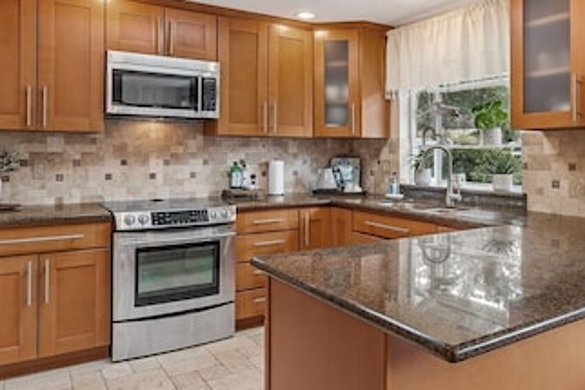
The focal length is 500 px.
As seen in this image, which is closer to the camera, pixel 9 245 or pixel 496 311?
pixel 496 311

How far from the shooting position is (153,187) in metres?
3.92

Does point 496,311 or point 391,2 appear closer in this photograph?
point 496,311

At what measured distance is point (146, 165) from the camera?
12.7 ft

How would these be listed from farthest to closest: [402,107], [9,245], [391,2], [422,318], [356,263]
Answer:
[402,107]
[391,2]
[9,245]
[356,263]
[422,318]

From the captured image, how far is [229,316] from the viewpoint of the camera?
3.55 metres

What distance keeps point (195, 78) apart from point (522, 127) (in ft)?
7.34

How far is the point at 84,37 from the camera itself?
329 cm

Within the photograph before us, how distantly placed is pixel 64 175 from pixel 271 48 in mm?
1790

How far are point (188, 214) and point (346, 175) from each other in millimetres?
1712

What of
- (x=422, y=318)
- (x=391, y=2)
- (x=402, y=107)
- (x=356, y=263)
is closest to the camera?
(x=422, y=318)

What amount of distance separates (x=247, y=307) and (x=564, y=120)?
2.42 metres

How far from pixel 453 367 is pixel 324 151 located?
3467mm

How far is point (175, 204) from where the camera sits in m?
3.62

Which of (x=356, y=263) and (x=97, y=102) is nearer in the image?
(x=356, y=263)

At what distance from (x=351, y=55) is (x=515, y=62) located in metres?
1.69

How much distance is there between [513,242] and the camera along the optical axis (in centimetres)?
197

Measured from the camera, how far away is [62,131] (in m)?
3.33

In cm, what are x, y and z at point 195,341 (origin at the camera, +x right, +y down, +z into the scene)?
(-62, 94, 343)

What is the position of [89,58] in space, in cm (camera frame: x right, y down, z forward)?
(-132, -91, 331)

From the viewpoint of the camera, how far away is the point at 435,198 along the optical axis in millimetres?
3814

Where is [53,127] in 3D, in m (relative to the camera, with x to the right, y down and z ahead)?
(-1.49, -0.44, 3.23)

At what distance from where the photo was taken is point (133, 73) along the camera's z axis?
11.1 ft
